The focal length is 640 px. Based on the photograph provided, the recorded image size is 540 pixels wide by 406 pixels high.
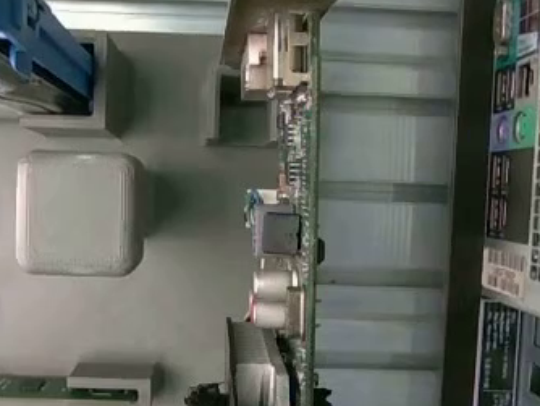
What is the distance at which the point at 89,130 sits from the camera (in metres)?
0.246

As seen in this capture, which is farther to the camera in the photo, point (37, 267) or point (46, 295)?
point (46, 295)

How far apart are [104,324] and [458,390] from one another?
0.163m

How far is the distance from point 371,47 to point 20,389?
21.7 cm

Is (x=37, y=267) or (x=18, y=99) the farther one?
(x=18, y=99)

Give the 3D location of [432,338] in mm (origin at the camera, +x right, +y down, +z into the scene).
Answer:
(76, 64, 302)

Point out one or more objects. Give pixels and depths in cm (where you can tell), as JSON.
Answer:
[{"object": "gpu", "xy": [303, 238]}, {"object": "grey parts tray", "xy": [31, 317], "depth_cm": 28.1}]

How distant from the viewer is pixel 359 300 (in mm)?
299

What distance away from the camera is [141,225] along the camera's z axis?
6.13 inches

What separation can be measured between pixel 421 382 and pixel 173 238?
0.135 m

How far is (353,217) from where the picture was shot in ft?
0.978

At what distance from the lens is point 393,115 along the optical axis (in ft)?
0.978

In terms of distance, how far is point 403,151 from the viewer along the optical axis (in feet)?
0.980

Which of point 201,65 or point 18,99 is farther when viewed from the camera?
point 201,65

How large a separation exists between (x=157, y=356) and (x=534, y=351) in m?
0.165

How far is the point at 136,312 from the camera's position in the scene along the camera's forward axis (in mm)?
286

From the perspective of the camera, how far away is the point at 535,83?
24.9 centimetres

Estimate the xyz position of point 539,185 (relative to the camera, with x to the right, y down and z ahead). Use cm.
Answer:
(10.1, -0.6, 24.6)
